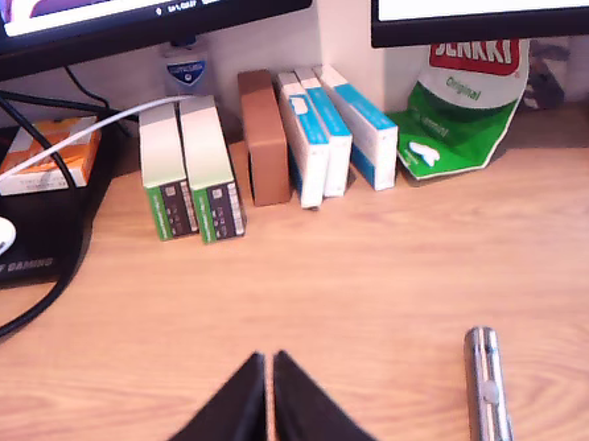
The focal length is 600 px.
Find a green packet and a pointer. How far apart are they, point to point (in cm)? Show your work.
Green packet: at (457, 128), depth ≈ 49.8 cm
Pointer: at (490, 411), depth ≈ 27.6 cm
Gap in the image plane ≈ 18.4 cm
Depth gap = 49.8 − 27.6 = 22.2 cm
Distance = √(gap in the image plane² + depth gap²) = √(18.4² + 22.2²) = 28.8 cm
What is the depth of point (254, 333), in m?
0.361
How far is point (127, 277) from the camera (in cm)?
42.2
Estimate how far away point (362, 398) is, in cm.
31.1
